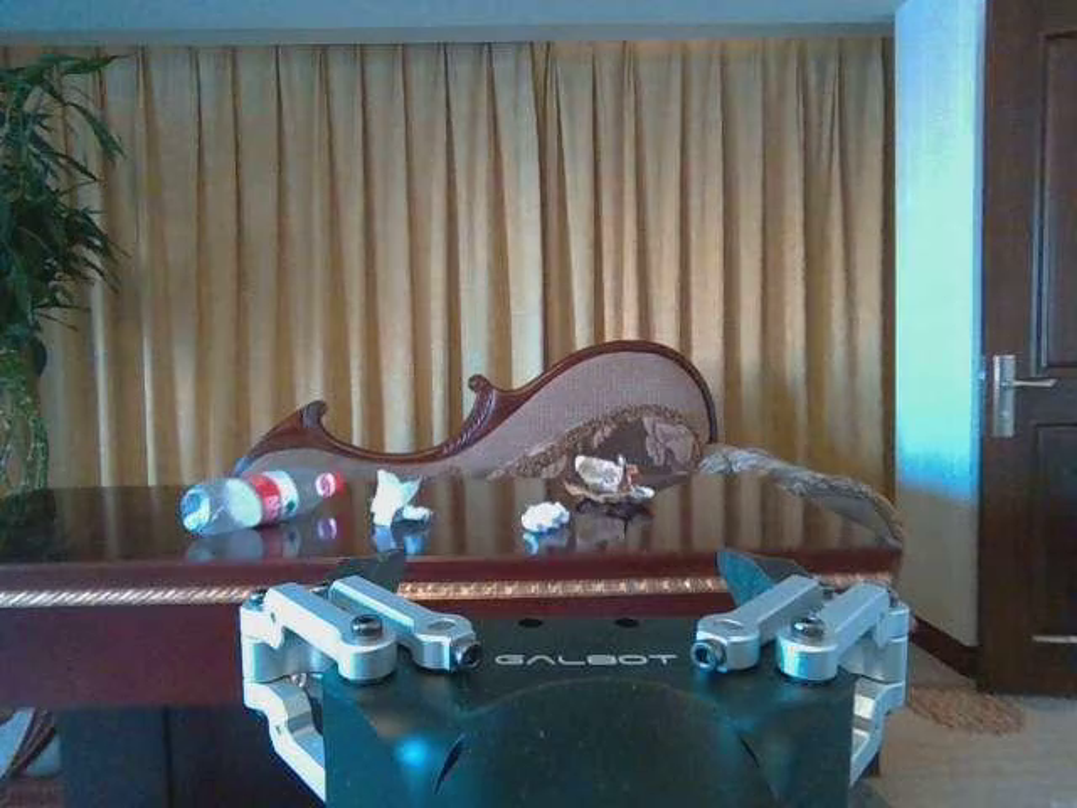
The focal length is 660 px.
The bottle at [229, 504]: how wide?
6.0 centimeters

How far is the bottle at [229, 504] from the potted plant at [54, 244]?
197.9 centimeters

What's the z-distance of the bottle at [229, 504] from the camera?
73.8 centimeters

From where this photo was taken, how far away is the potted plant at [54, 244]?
214.7 centimeters

